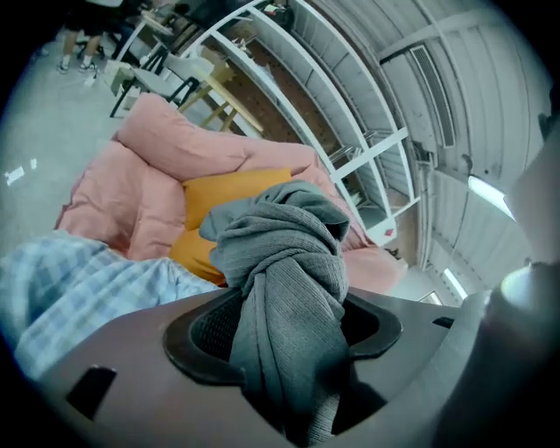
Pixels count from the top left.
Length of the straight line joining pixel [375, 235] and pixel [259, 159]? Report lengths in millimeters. 2090 millimeters or so.
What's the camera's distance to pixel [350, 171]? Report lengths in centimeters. Around 129.4 centimeters.
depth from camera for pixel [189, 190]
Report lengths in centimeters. 35.4 centimeters or so.
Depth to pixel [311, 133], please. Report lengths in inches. The camera is 43.8 inches from pixel [311, 133].
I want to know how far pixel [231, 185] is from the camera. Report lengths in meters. Approximately 0.353 meters.
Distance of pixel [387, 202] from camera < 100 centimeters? No.
